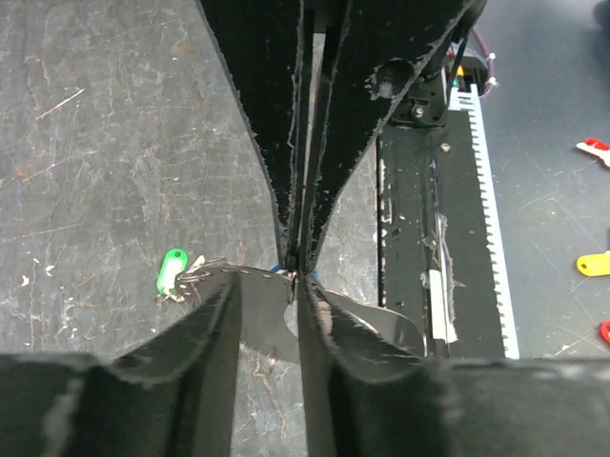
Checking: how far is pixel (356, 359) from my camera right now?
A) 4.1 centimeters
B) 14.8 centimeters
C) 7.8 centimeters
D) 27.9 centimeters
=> C
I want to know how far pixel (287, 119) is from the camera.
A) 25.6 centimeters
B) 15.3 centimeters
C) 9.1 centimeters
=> C
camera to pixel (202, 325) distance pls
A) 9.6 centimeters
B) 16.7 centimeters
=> A
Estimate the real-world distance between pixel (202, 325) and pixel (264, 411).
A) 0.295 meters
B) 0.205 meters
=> A
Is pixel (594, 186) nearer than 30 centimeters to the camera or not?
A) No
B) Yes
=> A
